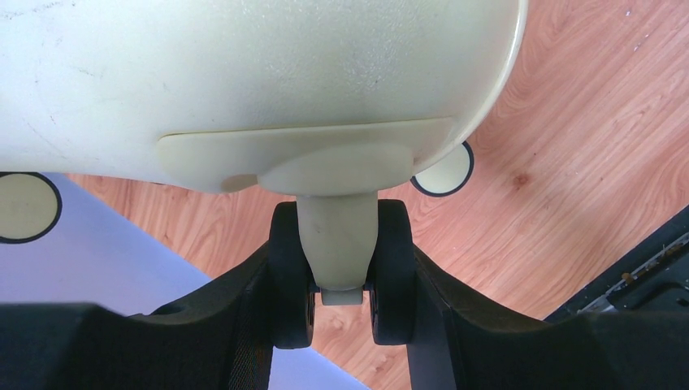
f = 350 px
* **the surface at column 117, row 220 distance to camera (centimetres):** 55.4
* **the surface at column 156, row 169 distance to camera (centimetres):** 8.2
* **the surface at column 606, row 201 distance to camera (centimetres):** 30.3
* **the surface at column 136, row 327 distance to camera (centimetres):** 4.2
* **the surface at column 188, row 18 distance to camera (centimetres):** 5.9
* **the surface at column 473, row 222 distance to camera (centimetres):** 34.7
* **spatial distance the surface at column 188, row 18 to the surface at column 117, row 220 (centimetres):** 60.7
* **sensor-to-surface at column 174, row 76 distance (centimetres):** 6.5
